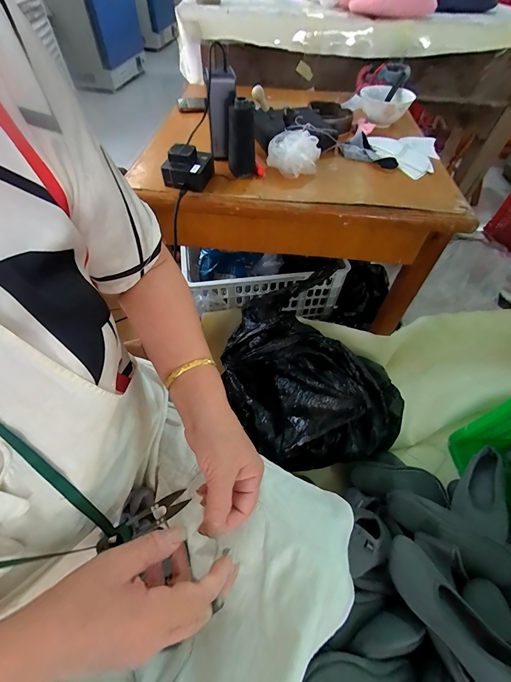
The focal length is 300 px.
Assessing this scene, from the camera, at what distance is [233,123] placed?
1.608ft

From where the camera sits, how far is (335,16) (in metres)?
0.869

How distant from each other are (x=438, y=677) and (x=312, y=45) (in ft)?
4.654

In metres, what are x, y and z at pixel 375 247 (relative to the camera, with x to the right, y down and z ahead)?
(0.220, -0.170, 0.548)

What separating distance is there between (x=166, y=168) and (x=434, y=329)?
86.7cm

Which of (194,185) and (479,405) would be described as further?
(479,405)

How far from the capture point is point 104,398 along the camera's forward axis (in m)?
0.240

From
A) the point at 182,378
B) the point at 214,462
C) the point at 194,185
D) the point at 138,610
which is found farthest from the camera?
the point at 194,185

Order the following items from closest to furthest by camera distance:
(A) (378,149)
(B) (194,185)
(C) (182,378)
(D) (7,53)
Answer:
(D) (7,53) → (C) (182,378) → (B) (194,185) → (A) (378,149)

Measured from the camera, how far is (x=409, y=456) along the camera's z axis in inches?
31.56

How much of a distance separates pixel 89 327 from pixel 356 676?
570mm

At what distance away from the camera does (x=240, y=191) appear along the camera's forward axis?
21.09 inches

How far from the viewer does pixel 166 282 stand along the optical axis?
0.342 metres

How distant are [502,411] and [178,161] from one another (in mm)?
848

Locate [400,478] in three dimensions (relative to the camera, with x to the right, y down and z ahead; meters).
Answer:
(0.347, 0.329, 0.718)

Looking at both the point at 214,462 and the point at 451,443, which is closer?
the point at 214,462

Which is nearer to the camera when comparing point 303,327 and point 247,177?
point 247,177

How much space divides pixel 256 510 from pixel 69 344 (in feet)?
0.909

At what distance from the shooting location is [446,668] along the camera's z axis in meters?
0.471

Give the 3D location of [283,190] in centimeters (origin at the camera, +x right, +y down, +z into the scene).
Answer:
(5.0, -27.1, 54.0)

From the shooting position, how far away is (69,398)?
206 mm

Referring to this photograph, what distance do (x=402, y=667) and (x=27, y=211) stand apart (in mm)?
740

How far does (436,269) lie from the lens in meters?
1.150
